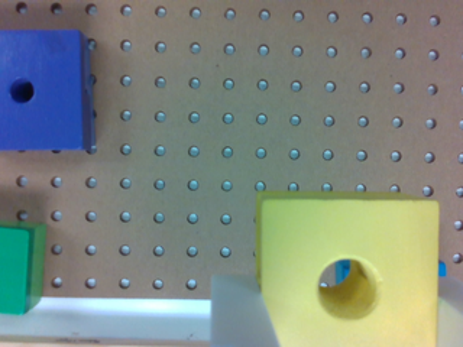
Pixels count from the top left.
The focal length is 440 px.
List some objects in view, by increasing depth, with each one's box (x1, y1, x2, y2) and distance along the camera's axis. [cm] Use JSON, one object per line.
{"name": "blue block", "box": [0, 30, 95, 150], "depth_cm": 30.0}
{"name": "green block", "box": [0, 221, 46, 315], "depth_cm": 30.7}
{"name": "blue block", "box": [336, 260, 350, 285], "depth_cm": 32.1}
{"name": "blue block", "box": [438, 260, 447, 278], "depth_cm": 33.1}

